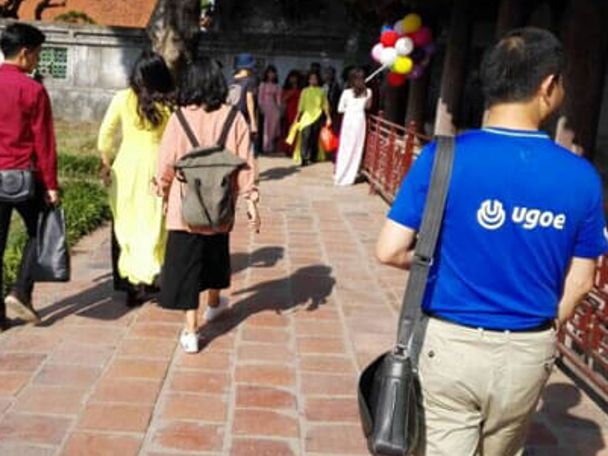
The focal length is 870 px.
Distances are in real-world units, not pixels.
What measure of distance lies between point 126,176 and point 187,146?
75 centimetres

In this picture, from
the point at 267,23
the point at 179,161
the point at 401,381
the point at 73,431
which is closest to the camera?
the point at 401,381

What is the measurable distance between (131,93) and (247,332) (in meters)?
1.65

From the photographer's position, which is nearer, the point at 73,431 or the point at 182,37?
the point at 73,431

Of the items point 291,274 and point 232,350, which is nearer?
point 232,350

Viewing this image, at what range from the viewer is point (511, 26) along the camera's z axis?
8.63 metres

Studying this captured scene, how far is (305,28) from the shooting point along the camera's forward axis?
1887 cm

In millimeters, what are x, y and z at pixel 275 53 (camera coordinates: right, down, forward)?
(-626, -3776, 18705)

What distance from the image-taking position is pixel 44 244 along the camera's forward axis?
4964mm

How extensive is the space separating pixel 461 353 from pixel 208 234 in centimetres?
266

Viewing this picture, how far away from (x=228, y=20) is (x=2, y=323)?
1473 centimetres

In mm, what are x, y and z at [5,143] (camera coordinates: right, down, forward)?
(-1679, -478, 4735)

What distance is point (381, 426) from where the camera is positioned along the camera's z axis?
7.70ft

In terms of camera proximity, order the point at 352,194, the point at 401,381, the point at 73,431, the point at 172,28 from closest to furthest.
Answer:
the point at 401,381 < the point at 73,431 < the point at 352,194 < the point at 172,28

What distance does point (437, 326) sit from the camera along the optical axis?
2438mm

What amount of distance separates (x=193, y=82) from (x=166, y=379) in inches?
64.3

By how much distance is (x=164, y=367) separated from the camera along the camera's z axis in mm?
4656

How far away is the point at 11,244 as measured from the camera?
23.3ft

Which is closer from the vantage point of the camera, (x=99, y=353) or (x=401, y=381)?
(x=401, y=381)

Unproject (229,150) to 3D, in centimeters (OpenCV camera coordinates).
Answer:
(-41, -43, 480)

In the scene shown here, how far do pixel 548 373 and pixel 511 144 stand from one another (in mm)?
680

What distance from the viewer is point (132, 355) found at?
15.8ft

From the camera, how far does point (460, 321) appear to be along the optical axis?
241 cm
